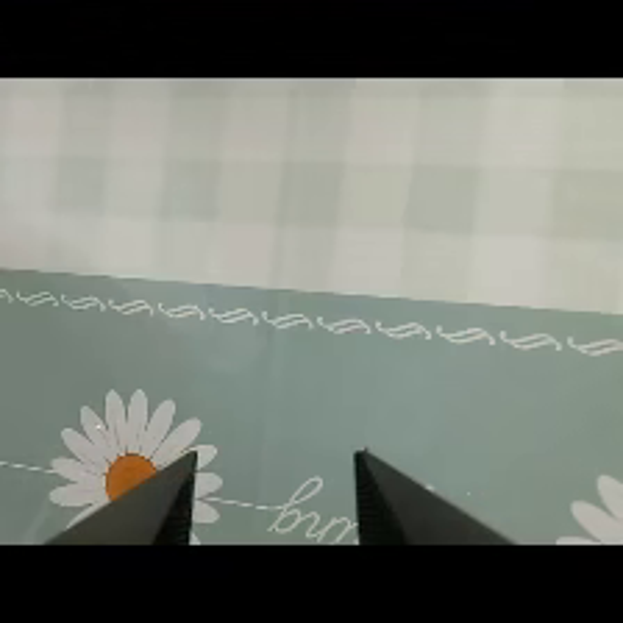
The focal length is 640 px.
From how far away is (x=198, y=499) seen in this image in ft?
1.315

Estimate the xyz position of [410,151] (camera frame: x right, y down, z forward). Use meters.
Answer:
(0.081, -0.113, 0.370)

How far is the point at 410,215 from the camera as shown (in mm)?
370

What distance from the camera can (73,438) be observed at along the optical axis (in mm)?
424

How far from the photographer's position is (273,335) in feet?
1.280

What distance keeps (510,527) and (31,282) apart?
33.7 centimetres

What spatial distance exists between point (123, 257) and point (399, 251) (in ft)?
0.579

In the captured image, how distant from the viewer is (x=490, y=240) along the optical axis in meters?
0.358

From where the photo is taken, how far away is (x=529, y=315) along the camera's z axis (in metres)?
0.351

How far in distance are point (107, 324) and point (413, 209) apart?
0.206m

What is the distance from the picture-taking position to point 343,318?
379 mm

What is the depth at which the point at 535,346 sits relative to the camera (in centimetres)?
35.0

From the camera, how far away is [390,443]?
369 millimetres

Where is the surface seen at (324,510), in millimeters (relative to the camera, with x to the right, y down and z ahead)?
(32, 97, 379)

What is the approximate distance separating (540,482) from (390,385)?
0.095 m

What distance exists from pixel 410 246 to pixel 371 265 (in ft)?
0.081

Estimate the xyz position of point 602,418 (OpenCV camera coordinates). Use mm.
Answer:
(176, 38, 340)

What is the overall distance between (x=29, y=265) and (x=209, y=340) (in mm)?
141
